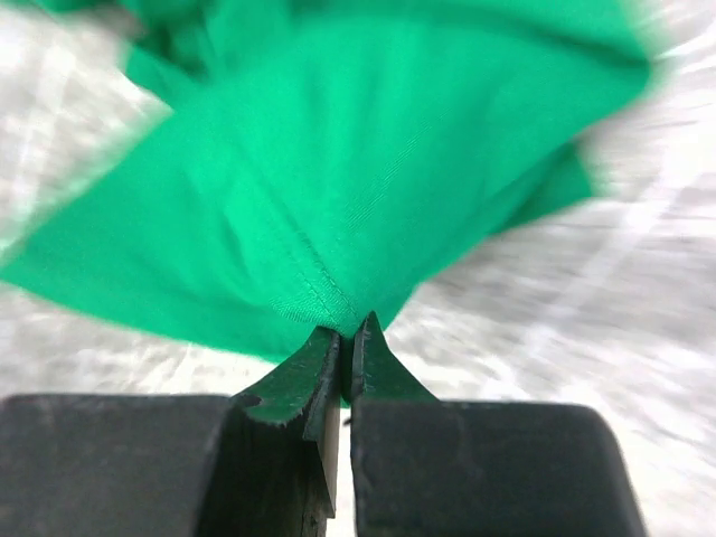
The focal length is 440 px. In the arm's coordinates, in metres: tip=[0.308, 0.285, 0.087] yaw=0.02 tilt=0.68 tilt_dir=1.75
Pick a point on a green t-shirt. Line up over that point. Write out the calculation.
Green t-shirt: at (369, 168)
Where the gripper would land: (368, 288)
Error right in the picture ≈ -0.001 m
Error up in the picture ≈ 0.051 m
Picture right, in the arm's axes = (cos(yaw), sin(yaw)) = (cos(0.02), sin(0.02)) = (1.000, 0.020)
Picture up, in the arm's axes = (-sin(yaw), cos(yaw)) = (-0.020, 1.000)
Move = error right · picture right + error up · picture up = -0.001 · (1.000, 0.020) + 0.051 · (-0.020, 1.000) = (-0.002, 0.051) m
Target = tip + move = (0.308, 0.285) + (-0.002, 0.051) = (0.306, 0.336) m
Distance to move = √((-0.002)² + 0.051²) = 0.051 m
Already lined up (within 0.02 m)? 0.051 ≥ 0.02, so no
